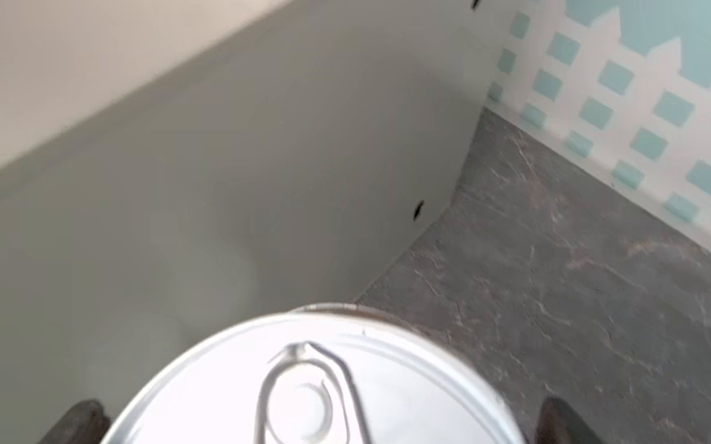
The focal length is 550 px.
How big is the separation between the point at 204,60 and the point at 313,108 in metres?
0.081

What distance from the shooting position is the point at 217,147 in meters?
0.211

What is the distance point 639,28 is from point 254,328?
0.570 meters

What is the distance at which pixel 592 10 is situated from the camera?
1.818 ft

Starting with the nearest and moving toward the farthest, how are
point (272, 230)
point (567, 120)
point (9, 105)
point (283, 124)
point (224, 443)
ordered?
point (224, 443) → point (9, 105) → point (283, 124) → point (272, 230) → point (567, 120)

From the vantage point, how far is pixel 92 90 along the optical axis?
0.523ft

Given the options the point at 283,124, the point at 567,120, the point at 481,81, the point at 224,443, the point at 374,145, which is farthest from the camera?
the point at 567,120

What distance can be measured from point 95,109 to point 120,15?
0.140ft

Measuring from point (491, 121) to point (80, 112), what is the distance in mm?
563

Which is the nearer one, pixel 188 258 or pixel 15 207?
pixel 15 207

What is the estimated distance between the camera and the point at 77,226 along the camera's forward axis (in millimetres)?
179

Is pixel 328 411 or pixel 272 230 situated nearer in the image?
pixel 328 411

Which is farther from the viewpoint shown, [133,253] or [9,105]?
[133,253]

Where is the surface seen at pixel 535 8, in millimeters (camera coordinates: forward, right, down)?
(594, 198, -224)

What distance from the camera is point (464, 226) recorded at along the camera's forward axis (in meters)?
0.575

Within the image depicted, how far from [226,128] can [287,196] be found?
78mm

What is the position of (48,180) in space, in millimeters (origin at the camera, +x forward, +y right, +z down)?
(158, -92, -12)

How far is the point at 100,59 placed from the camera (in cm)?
16.7

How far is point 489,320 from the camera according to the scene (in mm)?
526

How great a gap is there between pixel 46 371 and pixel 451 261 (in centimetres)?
39.7

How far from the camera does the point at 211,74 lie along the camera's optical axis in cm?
18.3

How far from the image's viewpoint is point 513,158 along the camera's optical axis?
2.062ft

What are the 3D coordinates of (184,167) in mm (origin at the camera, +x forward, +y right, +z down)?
(203, -65, -20)
